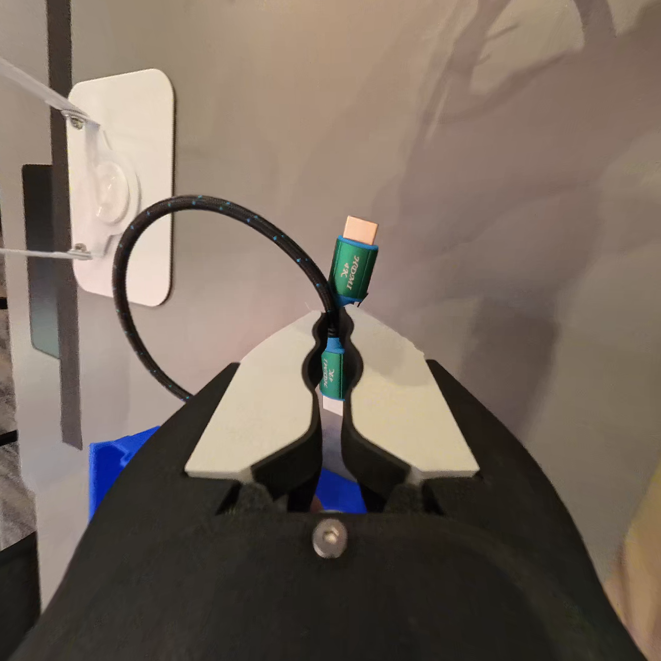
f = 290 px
Distance of pixel [621, 383] from the lens? I need it in millimeters. Return JSON.
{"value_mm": 172}

What's the distance to pixel [153, 16] from the camera position? I need it in millimeters. Return JSON.
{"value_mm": 278}

is pixel [45, 372] behind pixel [581, 513] depth-wise
Return JSON.
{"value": true}

How far is pixel [318, 141] away from pixel [581, 513]? I need it in millimeters. Return JSON.
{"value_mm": 321}

Now determine: pixel [434, 375] or pixel [461, 258], which is farther from the camera? Return JSON.
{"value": "pixel [461, 258]"}

